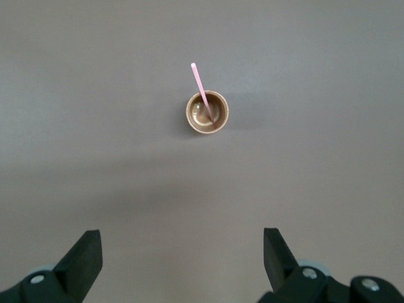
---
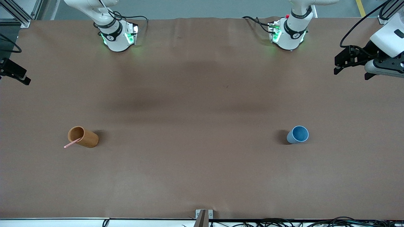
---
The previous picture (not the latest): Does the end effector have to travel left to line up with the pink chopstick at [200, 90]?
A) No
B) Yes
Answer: A)
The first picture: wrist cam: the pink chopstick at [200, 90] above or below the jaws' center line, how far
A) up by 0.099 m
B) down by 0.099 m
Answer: A)
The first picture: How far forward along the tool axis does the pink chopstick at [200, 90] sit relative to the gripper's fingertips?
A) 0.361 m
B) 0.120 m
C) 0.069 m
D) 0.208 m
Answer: A)
